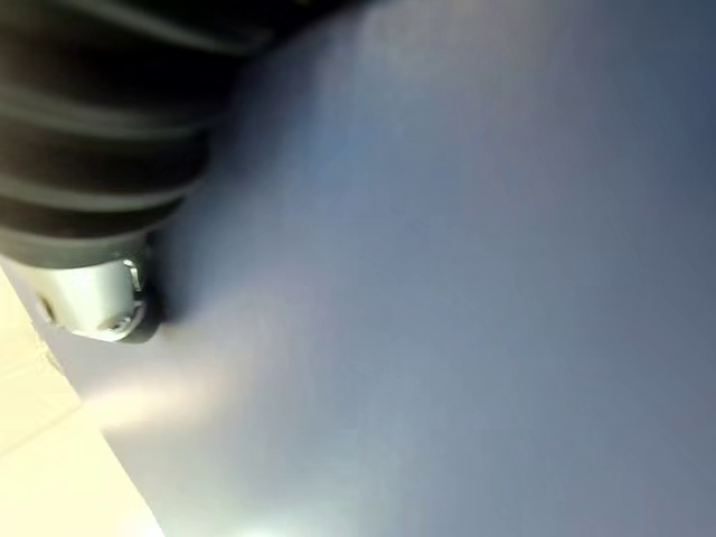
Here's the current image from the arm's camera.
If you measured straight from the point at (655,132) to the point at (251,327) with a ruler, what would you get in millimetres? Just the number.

93

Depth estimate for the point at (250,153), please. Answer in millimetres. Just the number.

61

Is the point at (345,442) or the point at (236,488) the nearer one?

point at (345,442)

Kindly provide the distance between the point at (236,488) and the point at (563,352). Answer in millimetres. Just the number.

109

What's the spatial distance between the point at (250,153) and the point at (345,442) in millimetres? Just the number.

66

